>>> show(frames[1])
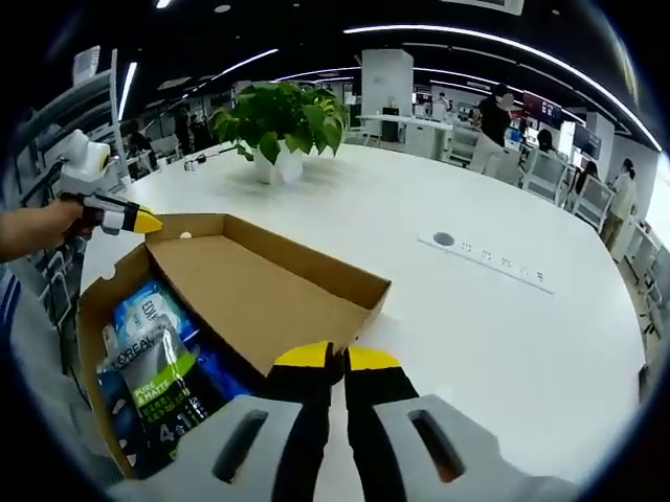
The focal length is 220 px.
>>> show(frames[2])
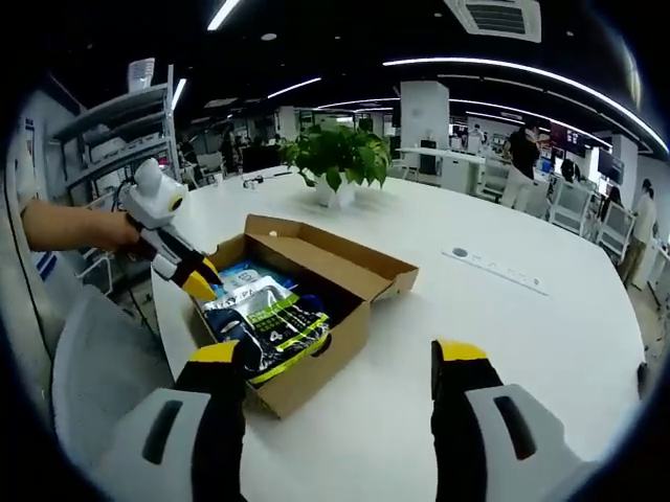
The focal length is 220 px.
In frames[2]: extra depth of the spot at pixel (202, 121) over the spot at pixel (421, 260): 441.5cm
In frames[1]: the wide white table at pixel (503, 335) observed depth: 20.3cm
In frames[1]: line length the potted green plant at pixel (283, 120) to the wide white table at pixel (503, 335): 57.9cm
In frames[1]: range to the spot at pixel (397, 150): 393.3cm
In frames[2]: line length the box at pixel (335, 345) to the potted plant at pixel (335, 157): 56.4cm
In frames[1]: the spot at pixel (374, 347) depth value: 21.4cm
